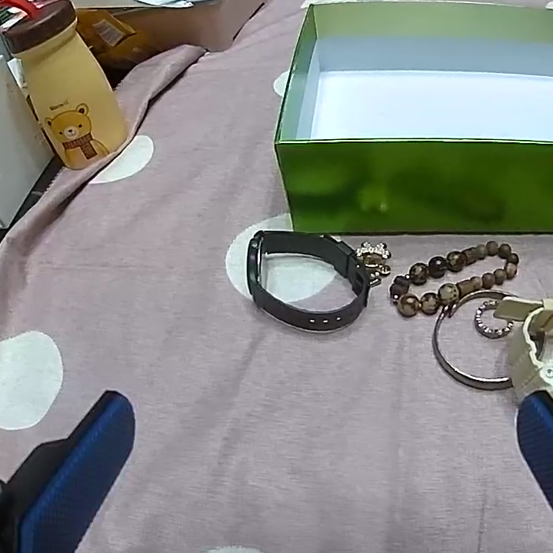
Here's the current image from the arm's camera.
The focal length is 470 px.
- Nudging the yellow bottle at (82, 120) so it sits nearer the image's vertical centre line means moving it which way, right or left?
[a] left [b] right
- [b] right
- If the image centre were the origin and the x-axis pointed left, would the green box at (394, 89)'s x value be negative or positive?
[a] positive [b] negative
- [b] negative
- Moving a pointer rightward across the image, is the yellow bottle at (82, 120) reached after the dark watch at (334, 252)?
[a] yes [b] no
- [b] no
